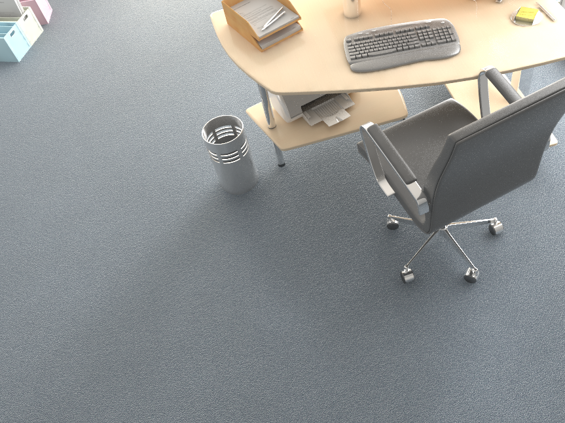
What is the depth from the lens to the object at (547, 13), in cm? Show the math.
Edge pixels: (536, 3), (555, 21)
Real size across the view ~ 11.3 cm
Size in the image = sqrt((555 - 536)**2 + (21 - 3)**2) = 26 px
Focal length ~ 580 px
Depth = focal length * real size / size in the image = 580 * 11.3 / 26 = 252.1 cm
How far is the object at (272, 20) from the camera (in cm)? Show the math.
Edge pixels: (261, 28), (283, 10)
Real size across the view ~ 12.8 cm
Size in the image = sqrt((283 - 261)**2 + (28 - 10)**2) = 28 px
Depth = focal length * real size / size in the image = 580 * 12.8 / 28 = 265.1 cm
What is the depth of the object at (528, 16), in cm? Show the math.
Edge pixels: (511, 14), (542, 19)
Real size across the view ~ 13.2 cm
Size in the image = sqrt((542 - 511)**2 + (19 - 14)**2) = 31 px
Depth = focal length * real size / size in the image = 580 * 13.2 / 31 = 247.0 cm
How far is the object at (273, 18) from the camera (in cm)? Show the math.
Edge pixels: (261, 30), (283, 9)
Real size across the view ~ 13.3 cm
Size in the image = sqrt((283 - 261)**2 + (30 - 9)**2) = 30 px
Depth = focal length * real size / size in the image = 580 * 13.3 / 30 = 257.1 cm
